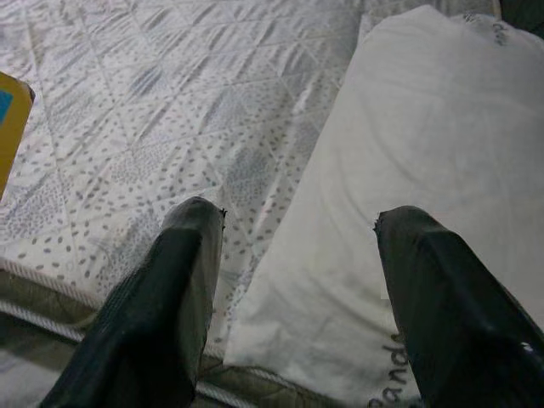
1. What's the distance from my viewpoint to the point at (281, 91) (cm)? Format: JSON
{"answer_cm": 64.1}
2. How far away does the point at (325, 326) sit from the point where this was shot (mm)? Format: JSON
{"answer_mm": 313}
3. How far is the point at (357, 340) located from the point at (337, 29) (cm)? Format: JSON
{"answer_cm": 70.7}
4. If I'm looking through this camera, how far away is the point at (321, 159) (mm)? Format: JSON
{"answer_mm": 418}
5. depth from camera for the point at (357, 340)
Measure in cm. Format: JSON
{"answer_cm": 30.0}
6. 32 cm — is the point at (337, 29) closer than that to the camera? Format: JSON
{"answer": false}
